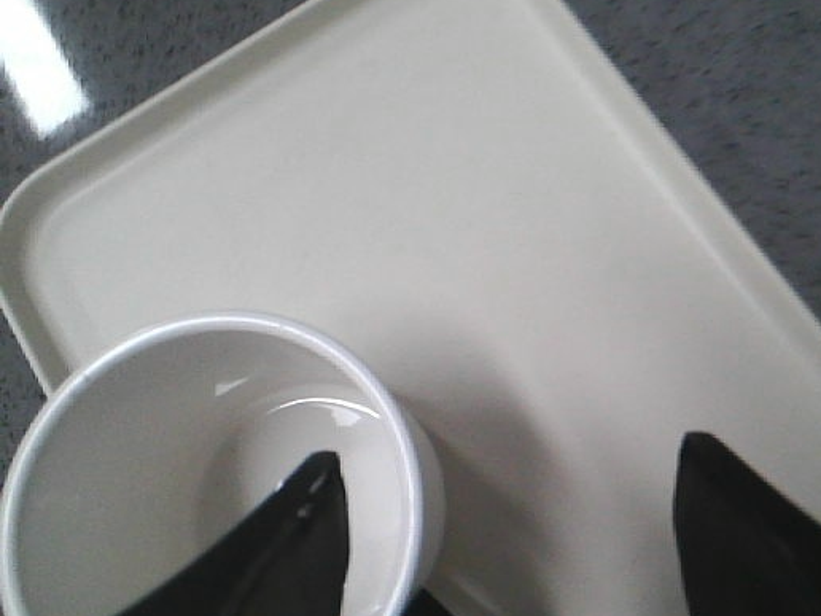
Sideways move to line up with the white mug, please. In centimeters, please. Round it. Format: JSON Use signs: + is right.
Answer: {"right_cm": -9}
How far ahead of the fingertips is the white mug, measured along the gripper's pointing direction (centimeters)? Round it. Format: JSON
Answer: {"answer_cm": 8}
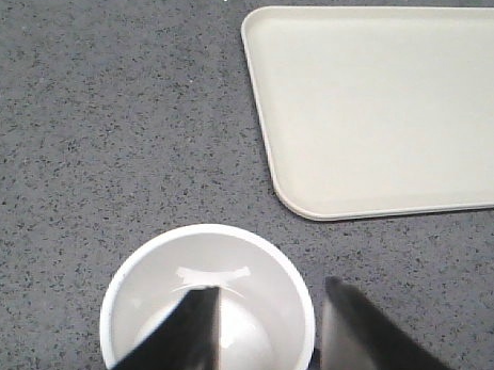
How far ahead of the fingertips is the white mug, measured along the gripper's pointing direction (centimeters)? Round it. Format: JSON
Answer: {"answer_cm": 16}
